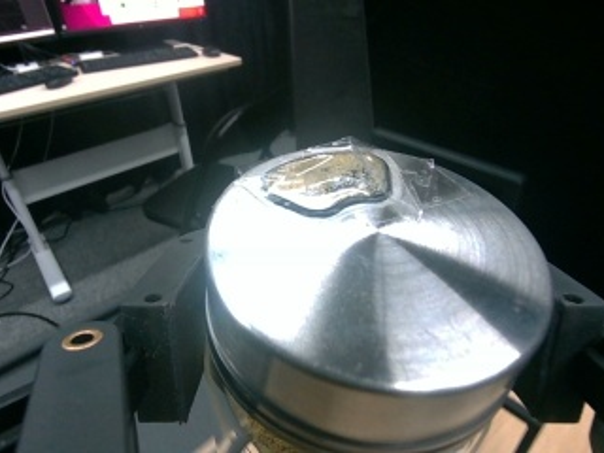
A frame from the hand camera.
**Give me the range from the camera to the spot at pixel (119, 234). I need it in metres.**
Close to 1.959m.

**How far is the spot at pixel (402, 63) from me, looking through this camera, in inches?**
It's 50.3in away.

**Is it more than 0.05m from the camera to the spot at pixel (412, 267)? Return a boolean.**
true

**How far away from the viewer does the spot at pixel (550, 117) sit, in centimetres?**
Its depth is about 98.8cm.

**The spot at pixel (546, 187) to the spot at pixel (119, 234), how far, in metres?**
roughly 1.762m

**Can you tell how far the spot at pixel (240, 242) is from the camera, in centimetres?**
Its depth is about 7.3cm.

